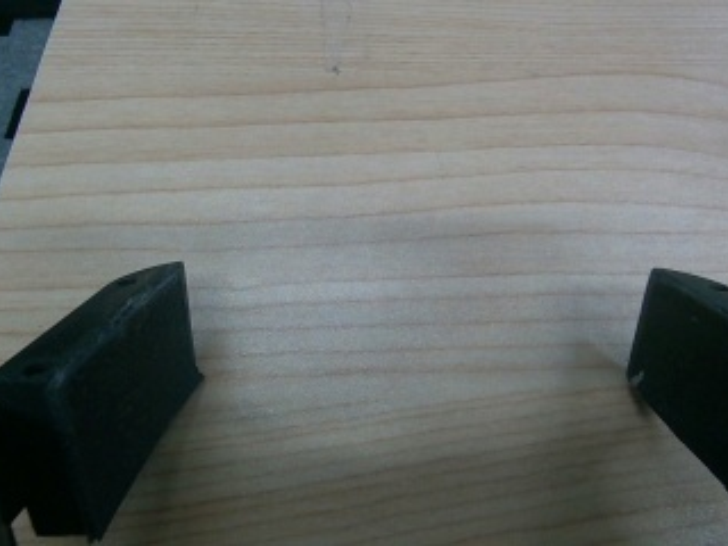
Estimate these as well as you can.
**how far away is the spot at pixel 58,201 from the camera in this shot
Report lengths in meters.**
0.121 meters.

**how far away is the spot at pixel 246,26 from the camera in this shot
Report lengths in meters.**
0.146 meters.

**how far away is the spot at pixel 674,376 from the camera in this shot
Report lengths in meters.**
0.081 meters.

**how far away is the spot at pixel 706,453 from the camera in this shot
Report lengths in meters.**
0.076 meters.

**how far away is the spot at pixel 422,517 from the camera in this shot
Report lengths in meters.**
0.092 meters.

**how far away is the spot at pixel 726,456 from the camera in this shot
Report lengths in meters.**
0.072 meters.

